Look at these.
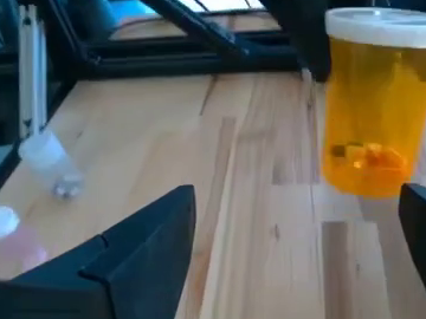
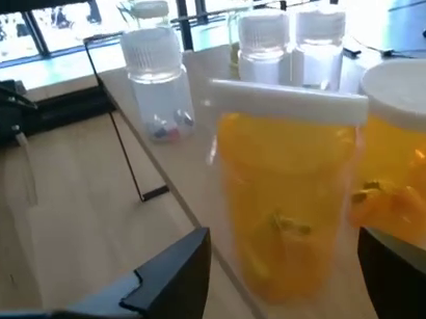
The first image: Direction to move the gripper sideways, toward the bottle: left.
